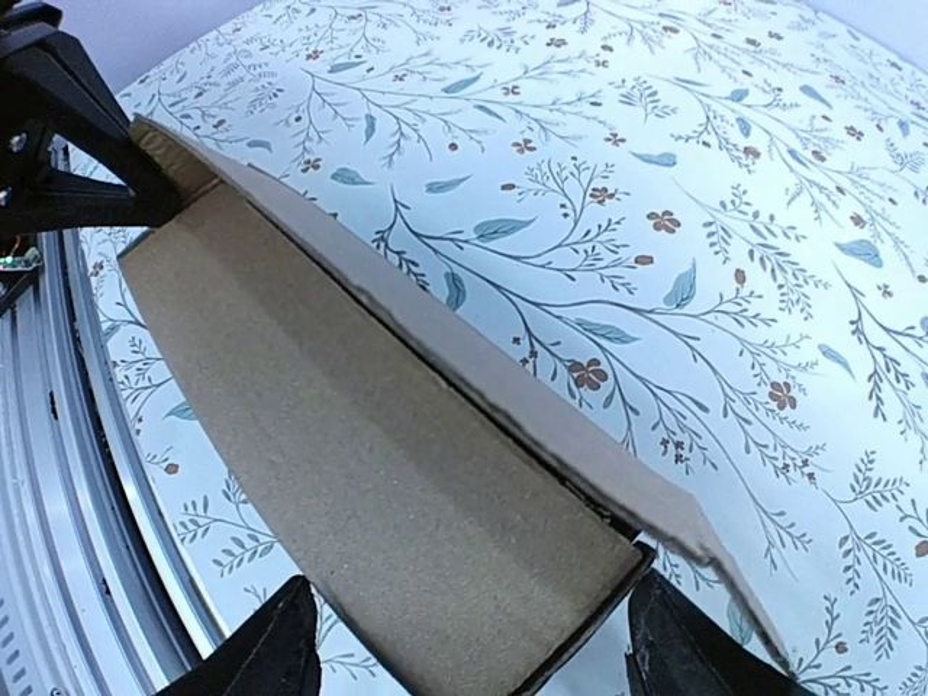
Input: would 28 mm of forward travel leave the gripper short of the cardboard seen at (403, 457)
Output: nope
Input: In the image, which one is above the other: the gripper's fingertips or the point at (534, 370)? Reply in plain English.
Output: The point at (534, 370) appears above the gripper's fingertips in the image.
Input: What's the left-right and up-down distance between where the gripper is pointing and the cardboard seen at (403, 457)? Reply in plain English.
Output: Translate 14 mm to the left and 26 mm up.
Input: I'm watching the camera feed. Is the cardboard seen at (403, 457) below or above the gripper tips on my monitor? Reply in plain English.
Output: In the camera image, the cardboard seen at (403, 457) is above the gripper tips.
